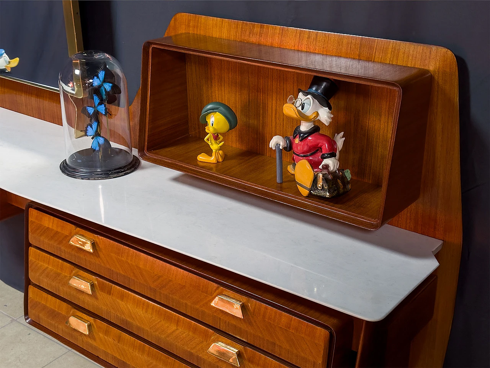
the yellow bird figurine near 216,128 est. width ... 9 centimeters.
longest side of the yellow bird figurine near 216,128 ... 16 centimeters.
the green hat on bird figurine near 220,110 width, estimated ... 10 centimeters.
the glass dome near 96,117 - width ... 19 centimeters.
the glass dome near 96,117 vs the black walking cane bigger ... The glass dome.
